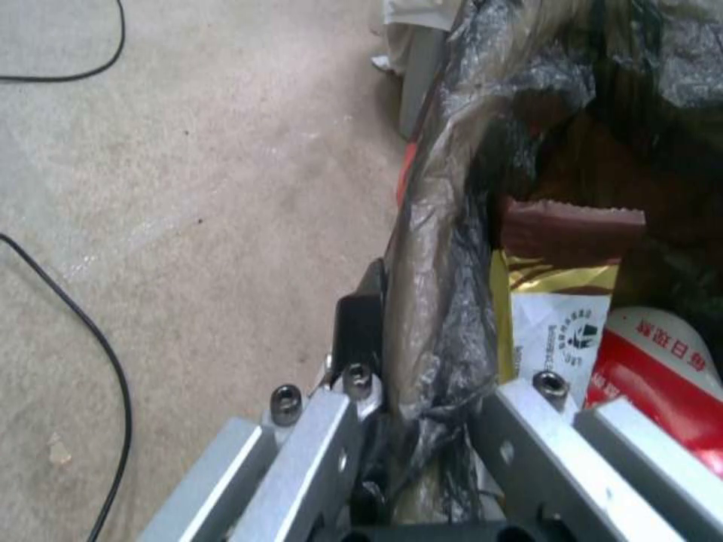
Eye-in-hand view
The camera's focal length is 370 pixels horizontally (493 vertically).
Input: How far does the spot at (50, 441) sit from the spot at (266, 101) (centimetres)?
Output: 55.5cm
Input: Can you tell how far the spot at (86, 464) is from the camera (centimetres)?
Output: 37.2cm
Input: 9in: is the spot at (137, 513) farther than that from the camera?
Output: yes
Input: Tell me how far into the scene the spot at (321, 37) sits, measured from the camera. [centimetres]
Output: 91.8cm
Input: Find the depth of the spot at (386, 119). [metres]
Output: 0.771m
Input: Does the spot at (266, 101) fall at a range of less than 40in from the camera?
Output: yes
